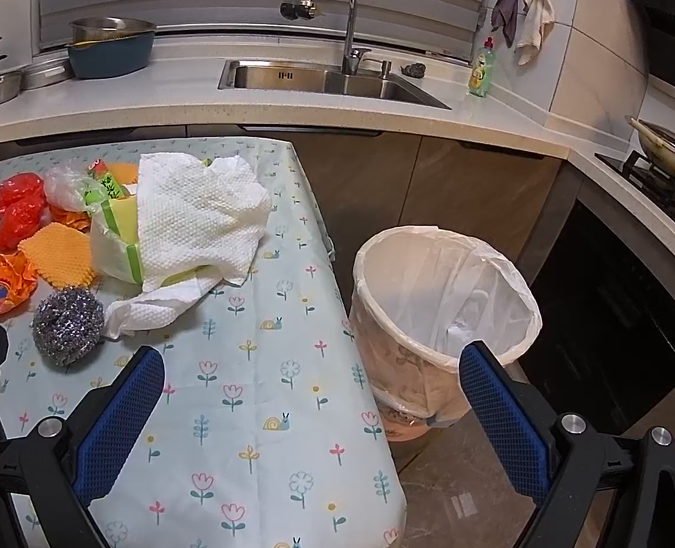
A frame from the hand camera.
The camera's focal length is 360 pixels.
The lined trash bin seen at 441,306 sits 585 mm from the camera.
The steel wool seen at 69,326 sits 234 mm from the camera.
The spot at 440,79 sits 1217 mm from the camera.
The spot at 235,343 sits 304 mm from the camera.
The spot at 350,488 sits 225 mm from the camera.
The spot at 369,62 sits 1065 mm from the camera.
